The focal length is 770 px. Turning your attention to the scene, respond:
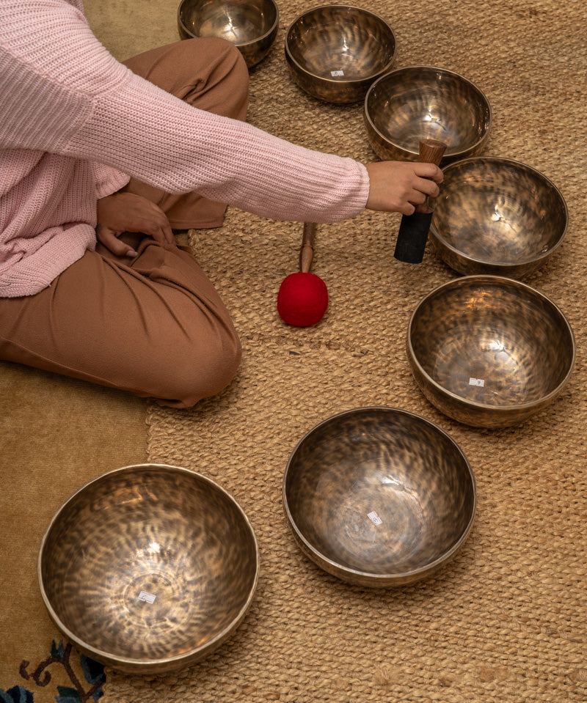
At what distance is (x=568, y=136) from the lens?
1711 mm

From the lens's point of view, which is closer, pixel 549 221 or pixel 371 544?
pixel 371 544

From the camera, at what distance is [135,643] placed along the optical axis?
3.41 ft

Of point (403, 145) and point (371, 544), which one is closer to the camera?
point (371, 544)

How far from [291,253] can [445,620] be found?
0.74 m

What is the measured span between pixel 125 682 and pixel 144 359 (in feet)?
1.53

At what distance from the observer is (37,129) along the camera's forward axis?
1033 millimetres

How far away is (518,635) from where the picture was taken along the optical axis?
108 cm

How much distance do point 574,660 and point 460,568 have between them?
19 centimetres

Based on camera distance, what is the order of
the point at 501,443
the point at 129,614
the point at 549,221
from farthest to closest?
the point at 549,221 > the point at 501,443 > the point at 129,614

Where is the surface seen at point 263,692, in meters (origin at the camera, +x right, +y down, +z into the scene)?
(-0.04, 0.46, 1.04)

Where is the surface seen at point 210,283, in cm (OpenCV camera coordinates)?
(-15, -12, 137)

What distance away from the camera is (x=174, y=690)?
1030 mm

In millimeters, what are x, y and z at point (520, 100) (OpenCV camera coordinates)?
(523, -578, 1783)

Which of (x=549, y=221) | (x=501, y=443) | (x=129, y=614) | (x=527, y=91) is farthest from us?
(x=527, y=91)

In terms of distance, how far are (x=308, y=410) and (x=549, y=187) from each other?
67cm

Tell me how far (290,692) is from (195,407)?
1.57 ft

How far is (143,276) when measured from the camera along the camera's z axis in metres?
1.30

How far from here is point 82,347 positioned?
1.21m

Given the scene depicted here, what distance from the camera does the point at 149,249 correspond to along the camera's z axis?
1.37 m

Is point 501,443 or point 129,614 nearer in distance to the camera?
point 129,614

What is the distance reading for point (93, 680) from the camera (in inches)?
40.9

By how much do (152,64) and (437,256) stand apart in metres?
0.68
